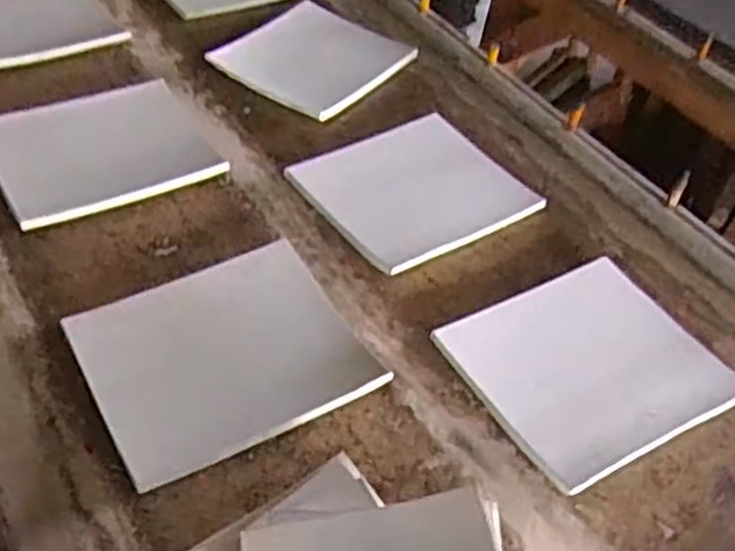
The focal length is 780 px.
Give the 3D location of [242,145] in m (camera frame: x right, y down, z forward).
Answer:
(-0.165, -0.172, 1.026)

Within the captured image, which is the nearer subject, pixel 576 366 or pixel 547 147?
pixel 576 366

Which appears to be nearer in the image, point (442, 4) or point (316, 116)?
point (316, 116)

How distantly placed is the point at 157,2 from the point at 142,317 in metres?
0.678

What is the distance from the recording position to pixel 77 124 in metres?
0.935

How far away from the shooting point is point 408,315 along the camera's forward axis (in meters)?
0.884

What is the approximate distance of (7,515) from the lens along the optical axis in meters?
0.668

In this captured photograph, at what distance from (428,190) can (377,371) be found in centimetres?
29.7

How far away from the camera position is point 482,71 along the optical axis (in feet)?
3.944

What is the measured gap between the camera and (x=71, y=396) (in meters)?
0.762

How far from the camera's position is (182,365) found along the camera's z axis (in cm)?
77.2

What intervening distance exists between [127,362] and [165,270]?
16.4cm

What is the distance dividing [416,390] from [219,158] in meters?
0.407

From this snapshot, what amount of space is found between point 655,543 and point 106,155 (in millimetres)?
733

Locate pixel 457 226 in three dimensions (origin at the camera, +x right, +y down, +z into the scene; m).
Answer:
(0.113, -0.062, 0.979)

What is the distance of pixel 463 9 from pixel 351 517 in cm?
218.3

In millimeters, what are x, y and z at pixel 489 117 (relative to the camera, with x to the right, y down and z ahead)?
(176, -229, 1138)

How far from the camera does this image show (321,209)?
97.0cm

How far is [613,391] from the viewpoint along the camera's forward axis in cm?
80.4

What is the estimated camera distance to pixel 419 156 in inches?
41.39

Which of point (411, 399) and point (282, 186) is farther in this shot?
point (282, 186)

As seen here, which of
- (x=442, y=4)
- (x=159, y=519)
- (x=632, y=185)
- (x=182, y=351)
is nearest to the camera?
(x=159, y=519)

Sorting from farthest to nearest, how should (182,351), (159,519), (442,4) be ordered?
(442,4)
(182,351)
(159,519)
